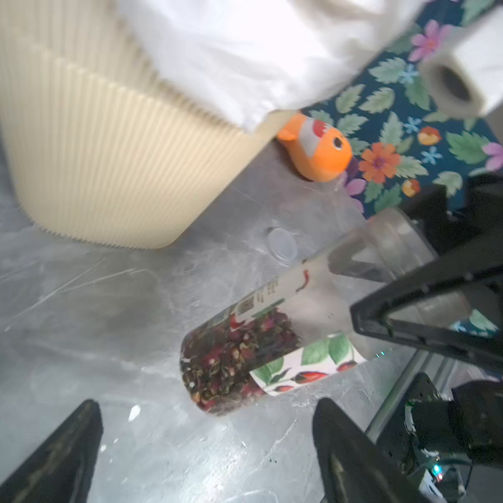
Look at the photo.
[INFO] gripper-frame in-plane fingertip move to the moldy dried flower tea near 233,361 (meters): 0.013 right and 0.053 down
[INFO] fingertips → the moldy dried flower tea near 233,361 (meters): 0.089
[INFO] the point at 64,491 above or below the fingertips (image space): below
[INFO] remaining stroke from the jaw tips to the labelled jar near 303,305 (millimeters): 63
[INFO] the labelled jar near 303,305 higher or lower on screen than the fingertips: higher
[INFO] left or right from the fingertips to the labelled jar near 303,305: right
